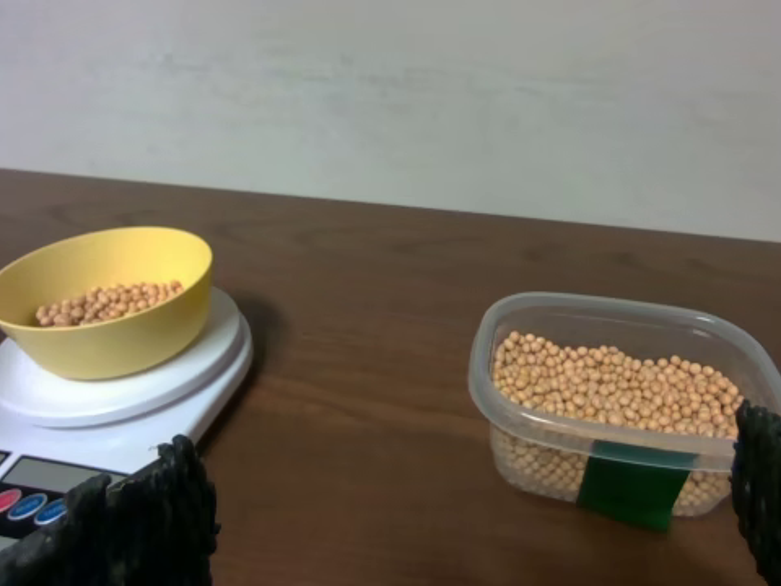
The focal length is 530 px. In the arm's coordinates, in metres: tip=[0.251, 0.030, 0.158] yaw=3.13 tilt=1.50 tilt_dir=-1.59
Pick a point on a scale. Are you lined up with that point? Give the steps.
Scale: pixel (41, 430)
Where the gripper would land if it went straight down: below the picture
Error right in the picture ~ -0.218 m
Error up in the picture ~ 0.145 m
Picture right, in the arm's axes = (cos(yaw), sin(yaw)) = (cos(3.13), sin(3.13)) = (-1.000, 0.012)
Picture up, in the arm's axes = (-sin(yaw), cos(yaw)) = (-0.012, -1.000)
Move = error right * picture right + error up * picture up = -0.218 * (-1.000, 0.012) + 0.145 * (-0.012, -1.000) = (0.216, -0.148) m
Goal = tip + move = (0.251, 0.030) + (0.216, -0.148) = (0.467, -0.118) m
Length of the move = sqrt(0.216**2 + (-0.148)**2) = 0.262 m
Lined up (within 0.02 m)? 0.262 >= 0.02, so no
